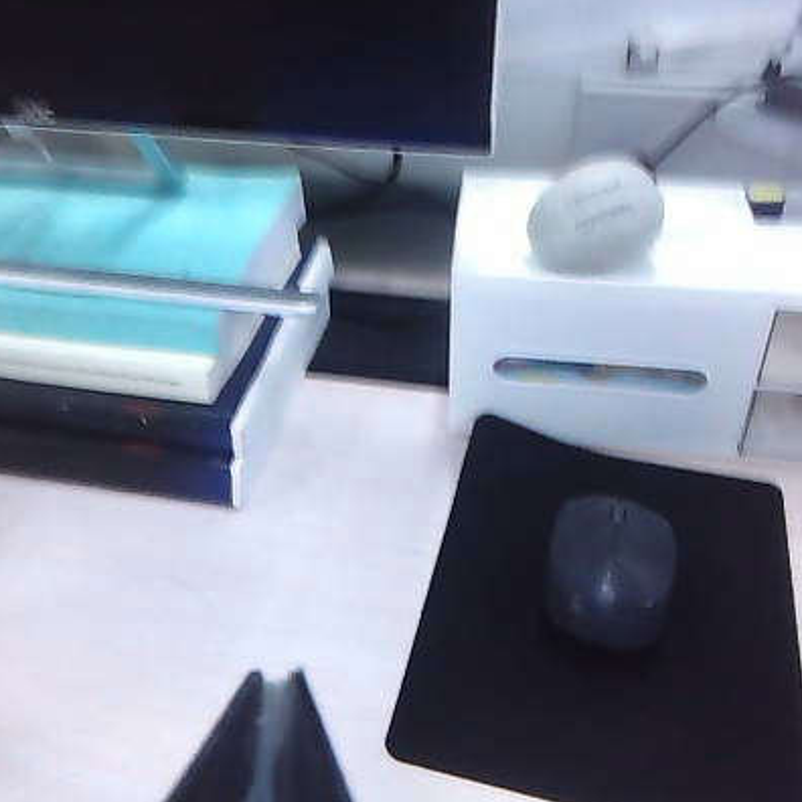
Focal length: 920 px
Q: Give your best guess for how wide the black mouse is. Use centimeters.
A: About 5.9 centimeters
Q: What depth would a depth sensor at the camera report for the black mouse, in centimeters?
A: About 44.9 centimeters
